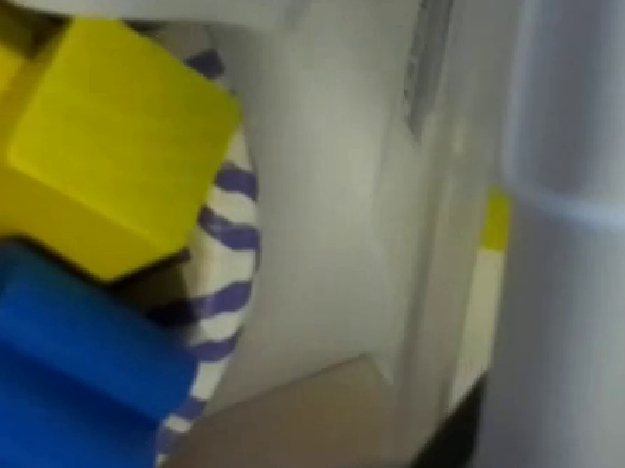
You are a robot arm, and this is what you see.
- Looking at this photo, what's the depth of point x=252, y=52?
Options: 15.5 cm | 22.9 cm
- 22.9 cm
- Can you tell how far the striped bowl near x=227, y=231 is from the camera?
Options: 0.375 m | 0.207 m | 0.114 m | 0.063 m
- 0.207 m
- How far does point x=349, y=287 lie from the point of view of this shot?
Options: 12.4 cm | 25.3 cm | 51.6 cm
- 25.3 cm
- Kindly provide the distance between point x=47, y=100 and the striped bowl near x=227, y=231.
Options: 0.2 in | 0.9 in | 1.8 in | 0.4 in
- 1.8 in
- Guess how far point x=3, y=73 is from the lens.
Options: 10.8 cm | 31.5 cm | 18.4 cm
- 18.4 cm
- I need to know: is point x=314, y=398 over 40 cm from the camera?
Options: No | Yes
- No
